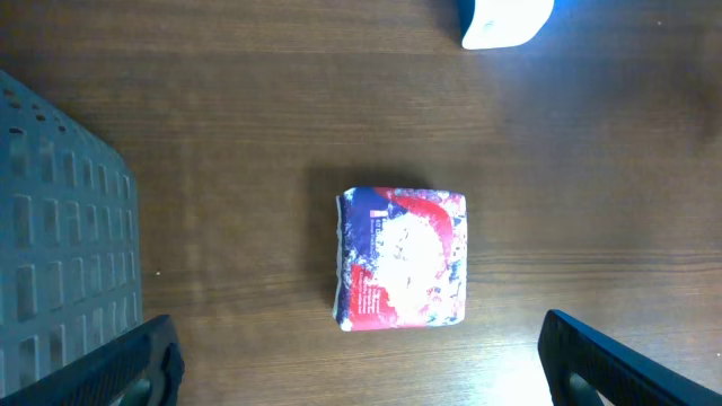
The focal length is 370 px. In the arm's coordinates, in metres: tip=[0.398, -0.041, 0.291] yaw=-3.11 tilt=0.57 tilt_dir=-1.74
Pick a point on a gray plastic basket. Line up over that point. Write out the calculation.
Gray plastic basket: pixel (71, 300)
Where the gripper would land: (325, 264)
Error right in the image ≈ -0.164 m
Error up in the image ≈ -0.015 m
Image right, in the arm's axes = (cos(yaw), sin(yaw)) = (cos(-3.11), sin(-3.11)) = (-1.000, -0.032)
Image up, in the arm's axes = (-sin(yaw), cos(yaw)) = (0.032, -1.000)
Move = error right × image right + error up × image up = -0.164 × (-1.000, -0.032) + (-0.015) × (0.032, -1.000) = (0.164, 0.020) m
Target = tip + move = (0.398, -0.041) + (0.164, 0.020) = (0.562, -0.021) m
Length of the move = √(0.164² + 0.020²) = 0.165 m
Already lined up (within 0.02 m)? 0.165 ≥ 0.02, so no
